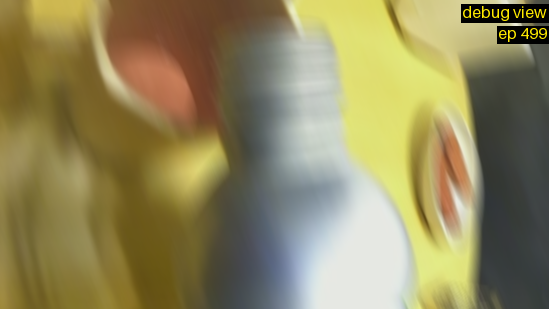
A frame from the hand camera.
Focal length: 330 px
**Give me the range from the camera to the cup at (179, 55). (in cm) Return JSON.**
{"value_cm": 21.7}

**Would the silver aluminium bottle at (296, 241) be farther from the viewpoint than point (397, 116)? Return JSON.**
{"value": false}

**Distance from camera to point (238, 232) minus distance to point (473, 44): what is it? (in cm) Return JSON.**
{"value_cm": -34.4}

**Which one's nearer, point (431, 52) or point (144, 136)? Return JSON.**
{"value": "point (144, 136)"}

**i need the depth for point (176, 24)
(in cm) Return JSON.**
{"value_cm": 18.4}

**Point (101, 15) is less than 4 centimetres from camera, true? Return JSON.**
{"value": false}

